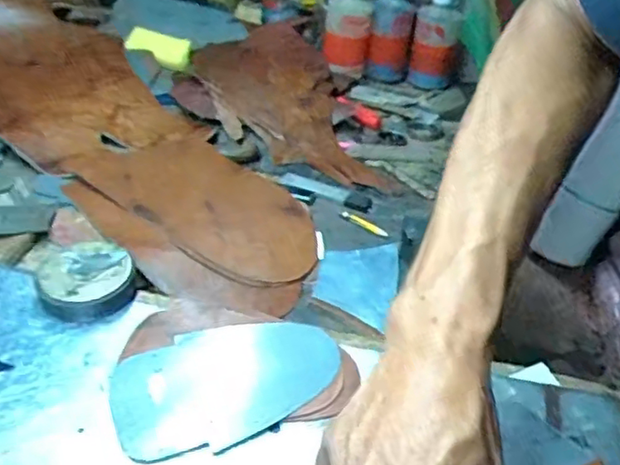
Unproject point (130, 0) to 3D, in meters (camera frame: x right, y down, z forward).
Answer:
(-0.322, -0.416, 1.116)

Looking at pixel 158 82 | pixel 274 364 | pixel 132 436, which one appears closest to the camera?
pixel 132 436

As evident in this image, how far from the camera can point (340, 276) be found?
1.923 feet

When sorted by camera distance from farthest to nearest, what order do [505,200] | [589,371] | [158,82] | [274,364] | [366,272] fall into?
[589,371]
[158,82]
[366,272]
[274,364]
[505,200]

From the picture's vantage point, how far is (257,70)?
3.126ft

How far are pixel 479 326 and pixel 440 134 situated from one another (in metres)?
0.660

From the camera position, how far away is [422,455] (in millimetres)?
282

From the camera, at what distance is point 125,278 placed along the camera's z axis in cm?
50.8

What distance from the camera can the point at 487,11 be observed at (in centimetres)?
97.0

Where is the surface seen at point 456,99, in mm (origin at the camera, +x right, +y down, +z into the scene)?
(243, -220, 1029)

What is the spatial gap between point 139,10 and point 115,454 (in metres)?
0.924

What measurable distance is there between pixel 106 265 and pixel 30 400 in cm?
12.6

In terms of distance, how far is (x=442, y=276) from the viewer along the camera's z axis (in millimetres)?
319

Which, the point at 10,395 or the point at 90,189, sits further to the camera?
the point at 90,189

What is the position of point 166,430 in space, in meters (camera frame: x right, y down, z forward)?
(-0.096, 0.132, 0.415)

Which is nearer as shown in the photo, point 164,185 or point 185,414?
point 185,414

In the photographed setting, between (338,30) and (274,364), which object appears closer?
(274,364)

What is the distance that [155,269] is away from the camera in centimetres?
55.9

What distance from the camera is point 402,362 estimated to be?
31.0 cm

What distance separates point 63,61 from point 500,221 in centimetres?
77.5

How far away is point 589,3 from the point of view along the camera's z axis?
306 mm

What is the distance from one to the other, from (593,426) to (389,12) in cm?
76.9

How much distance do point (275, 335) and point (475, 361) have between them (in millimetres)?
216
